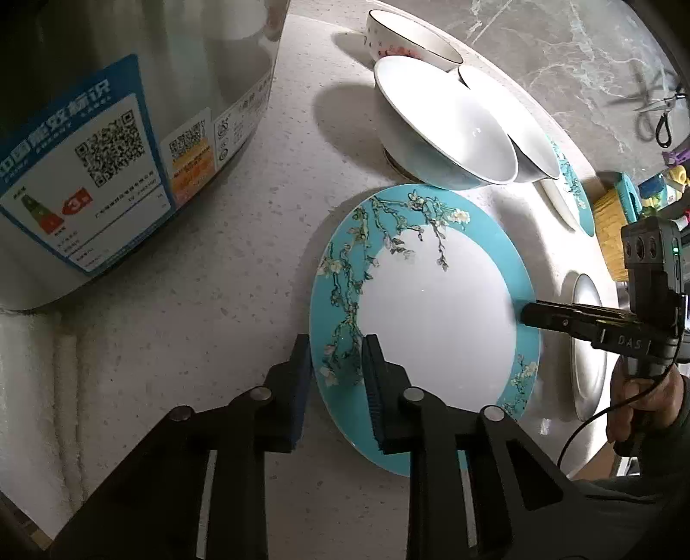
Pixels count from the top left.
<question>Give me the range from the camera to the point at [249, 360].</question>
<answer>12.4cm</answer>
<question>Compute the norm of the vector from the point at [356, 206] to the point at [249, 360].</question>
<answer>11.5cm</answer>
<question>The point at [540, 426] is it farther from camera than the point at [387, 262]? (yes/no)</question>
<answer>yes</answer>
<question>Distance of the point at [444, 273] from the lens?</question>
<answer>17.8cm</answer>
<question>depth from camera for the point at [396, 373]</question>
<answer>9.4cm</answer>
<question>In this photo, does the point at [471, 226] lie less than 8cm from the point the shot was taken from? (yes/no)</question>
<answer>no</answer>
